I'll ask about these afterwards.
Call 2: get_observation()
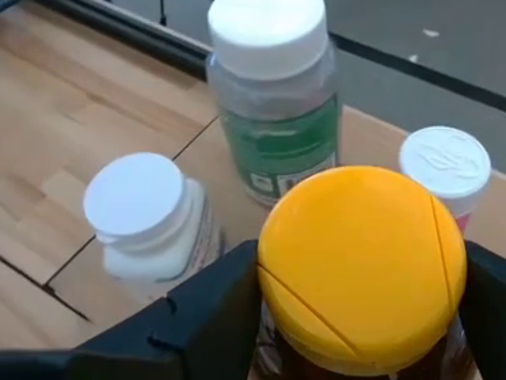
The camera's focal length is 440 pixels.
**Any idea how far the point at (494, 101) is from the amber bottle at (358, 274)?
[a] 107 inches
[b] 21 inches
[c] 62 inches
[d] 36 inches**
c

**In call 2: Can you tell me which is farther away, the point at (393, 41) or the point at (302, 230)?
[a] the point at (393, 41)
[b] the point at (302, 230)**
a

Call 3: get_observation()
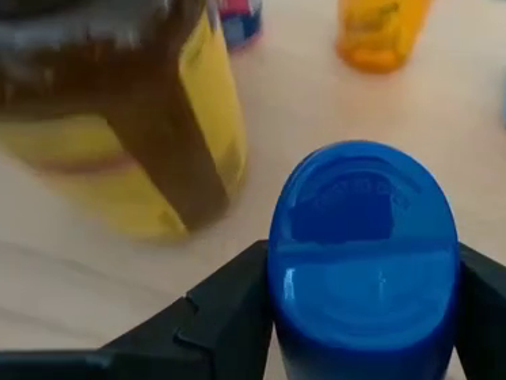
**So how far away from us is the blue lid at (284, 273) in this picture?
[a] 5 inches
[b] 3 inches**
b

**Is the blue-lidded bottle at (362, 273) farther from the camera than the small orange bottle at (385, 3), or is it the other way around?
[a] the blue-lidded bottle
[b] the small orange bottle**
b

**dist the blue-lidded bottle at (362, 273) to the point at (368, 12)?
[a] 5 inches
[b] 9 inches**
a

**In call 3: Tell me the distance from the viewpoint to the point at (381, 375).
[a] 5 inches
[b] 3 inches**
b

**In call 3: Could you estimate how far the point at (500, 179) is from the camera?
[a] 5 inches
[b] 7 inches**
b

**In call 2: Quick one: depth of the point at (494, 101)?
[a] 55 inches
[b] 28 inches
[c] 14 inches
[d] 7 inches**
a

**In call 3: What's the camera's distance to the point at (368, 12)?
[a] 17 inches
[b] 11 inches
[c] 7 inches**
c

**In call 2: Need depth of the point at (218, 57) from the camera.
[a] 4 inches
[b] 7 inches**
b

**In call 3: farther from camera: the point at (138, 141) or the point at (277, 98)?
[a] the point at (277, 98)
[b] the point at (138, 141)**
a

